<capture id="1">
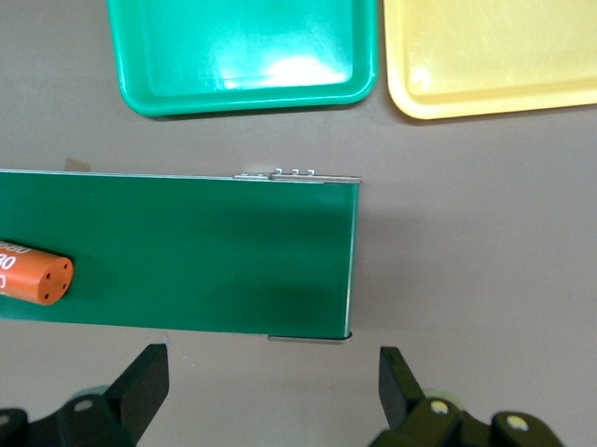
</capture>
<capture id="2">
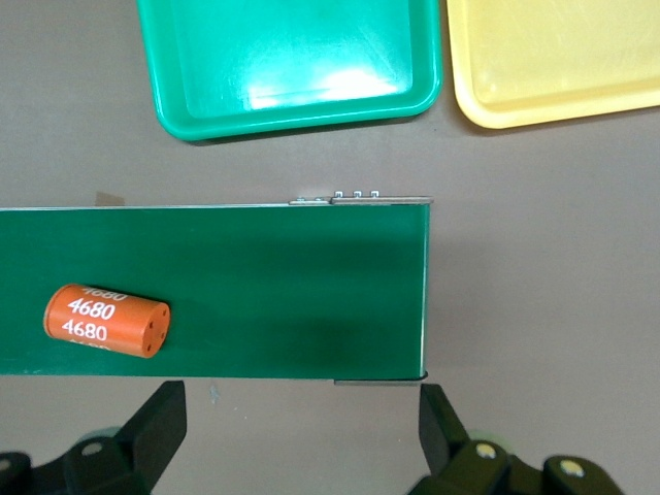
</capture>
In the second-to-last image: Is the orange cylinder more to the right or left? left
